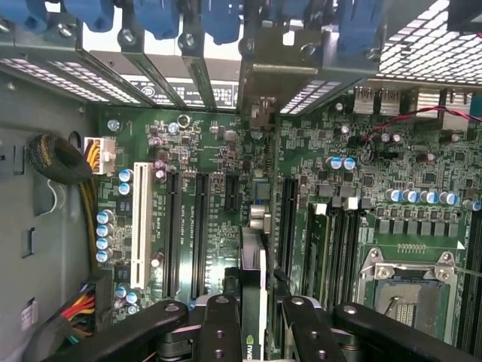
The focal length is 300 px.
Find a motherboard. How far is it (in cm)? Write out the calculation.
Pixel: (362, 219)
Edges: (99, 203), (470, 226)
Span in pixels = √((470 − 99)² + (226 − 203)²) = 372 px
Physical span ≈ 27.3 cm
Depth = focal length × physical span / span in pixels = 300 × 27.3 / 372 = 22.0 cm
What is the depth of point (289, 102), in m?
0.163
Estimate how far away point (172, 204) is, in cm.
20.8
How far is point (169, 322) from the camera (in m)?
0.091
